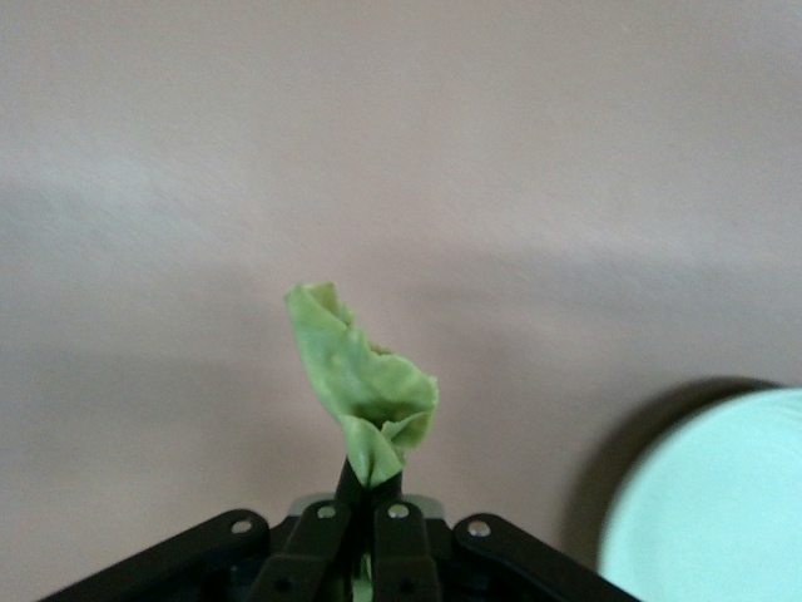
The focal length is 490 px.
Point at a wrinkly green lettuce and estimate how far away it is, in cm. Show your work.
Pixel: (374, 391)
Edge pixels: (325, 284), (406, 449)
Apparent span = sqrt((406 - 325)**2 + (449 - 284)**2) = 184 px
Real span ~ 5.4 cm
Depth = focal length * real span / apparent span = 490 * 5.4 / 184 = 14.4 cm
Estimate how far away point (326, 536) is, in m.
0.111
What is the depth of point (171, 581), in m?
0.095
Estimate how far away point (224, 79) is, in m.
0.235
